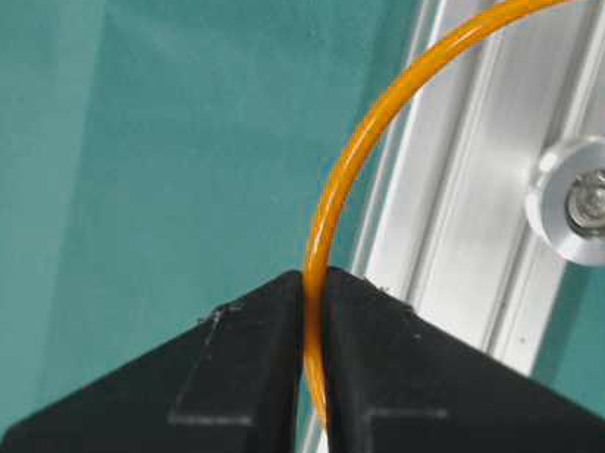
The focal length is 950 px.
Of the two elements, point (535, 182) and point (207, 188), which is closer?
point (535, 182)

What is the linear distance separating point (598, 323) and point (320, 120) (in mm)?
119

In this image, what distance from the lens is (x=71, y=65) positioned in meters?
0.285

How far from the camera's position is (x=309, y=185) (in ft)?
0.989

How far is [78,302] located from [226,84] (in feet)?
0.278

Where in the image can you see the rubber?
[436, 59]

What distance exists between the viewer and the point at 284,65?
291 mm

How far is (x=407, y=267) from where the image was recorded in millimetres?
283

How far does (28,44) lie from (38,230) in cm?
5.7

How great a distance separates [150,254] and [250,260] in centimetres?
3.2

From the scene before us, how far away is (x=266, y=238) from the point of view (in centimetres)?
30.5

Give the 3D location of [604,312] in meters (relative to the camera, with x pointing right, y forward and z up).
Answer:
(0.103, 0.323, -0.030)

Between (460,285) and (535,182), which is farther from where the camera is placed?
(460,285)

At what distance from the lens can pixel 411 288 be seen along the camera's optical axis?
0.940ft

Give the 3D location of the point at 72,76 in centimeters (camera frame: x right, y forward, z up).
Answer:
(-6.8, 28.6, 4.5)

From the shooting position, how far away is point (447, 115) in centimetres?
27.1

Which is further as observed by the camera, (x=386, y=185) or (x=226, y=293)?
(x=226, y=293)

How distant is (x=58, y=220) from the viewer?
0.977 feet
